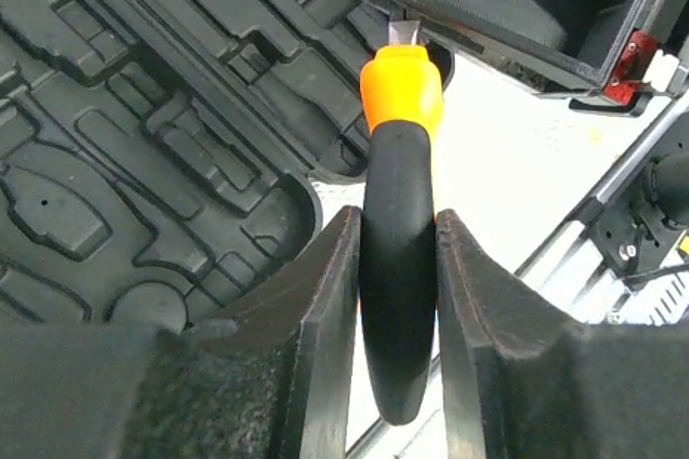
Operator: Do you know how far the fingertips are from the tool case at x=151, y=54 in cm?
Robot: 22.5
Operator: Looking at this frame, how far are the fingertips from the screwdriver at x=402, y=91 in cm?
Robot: 3.3
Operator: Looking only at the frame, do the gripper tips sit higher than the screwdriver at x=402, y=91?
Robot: no
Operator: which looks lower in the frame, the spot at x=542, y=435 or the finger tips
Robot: the spot at x=542, y=435
